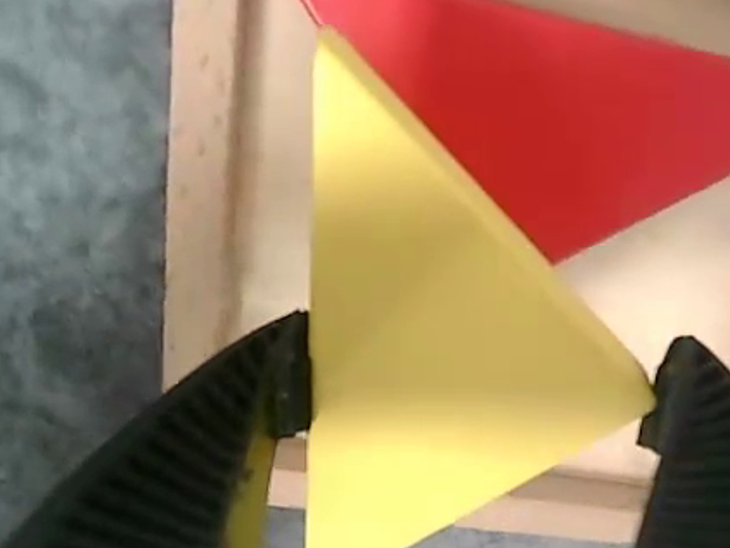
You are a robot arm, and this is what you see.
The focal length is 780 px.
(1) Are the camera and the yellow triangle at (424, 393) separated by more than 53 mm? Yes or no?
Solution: Yes.
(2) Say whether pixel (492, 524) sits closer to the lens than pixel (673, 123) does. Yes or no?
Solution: No.
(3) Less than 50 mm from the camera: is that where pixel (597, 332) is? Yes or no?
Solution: No.
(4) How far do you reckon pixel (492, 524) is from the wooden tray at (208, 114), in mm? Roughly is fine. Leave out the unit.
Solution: 103
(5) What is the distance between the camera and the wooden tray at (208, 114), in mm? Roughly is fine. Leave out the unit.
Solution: 141
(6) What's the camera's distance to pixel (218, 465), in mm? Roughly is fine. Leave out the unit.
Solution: 96
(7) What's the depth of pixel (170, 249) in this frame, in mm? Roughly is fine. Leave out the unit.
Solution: 151
